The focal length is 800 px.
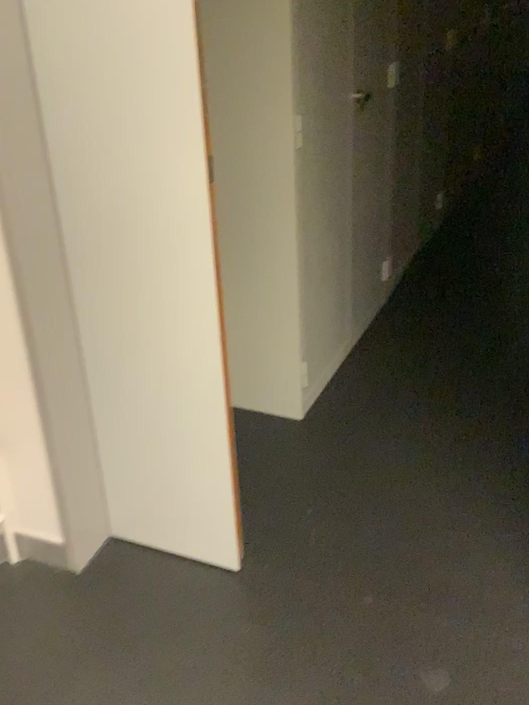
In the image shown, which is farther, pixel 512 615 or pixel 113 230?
pixel 512 615

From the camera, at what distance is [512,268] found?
3740 mm

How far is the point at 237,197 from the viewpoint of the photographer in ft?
7.89

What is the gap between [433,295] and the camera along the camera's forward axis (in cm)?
353

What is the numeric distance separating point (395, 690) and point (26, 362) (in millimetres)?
1081

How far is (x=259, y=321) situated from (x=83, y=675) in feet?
3.89

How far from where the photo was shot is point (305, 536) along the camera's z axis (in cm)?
218

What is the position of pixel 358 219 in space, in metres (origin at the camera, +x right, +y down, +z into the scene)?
(0.35, -0.50, 2.98)

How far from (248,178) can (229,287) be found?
1.25 feet

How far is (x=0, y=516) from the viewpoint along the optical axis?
6.90 ft

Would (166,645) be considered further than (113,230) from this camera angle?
Yes

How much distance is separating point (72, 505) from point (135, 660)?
0.42 metres

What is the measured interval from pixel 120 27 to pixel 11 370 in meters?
0.82

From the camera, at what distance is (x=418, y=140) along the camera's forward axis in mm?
3735

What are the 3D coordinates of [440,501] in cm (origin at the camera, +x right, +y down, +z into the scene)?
(49, 42, 228)

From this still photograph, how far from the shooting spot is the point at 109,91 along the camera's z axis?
1590 millimetres

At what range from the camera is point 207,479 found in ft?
6.47

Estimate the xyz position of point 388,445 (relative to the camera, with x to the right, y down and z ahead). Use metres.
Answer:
(0.39, 0.29, 2.54)

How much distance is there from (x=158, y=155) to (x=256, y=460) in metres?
1.16

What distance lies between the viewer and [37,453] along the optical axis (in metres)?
1.97
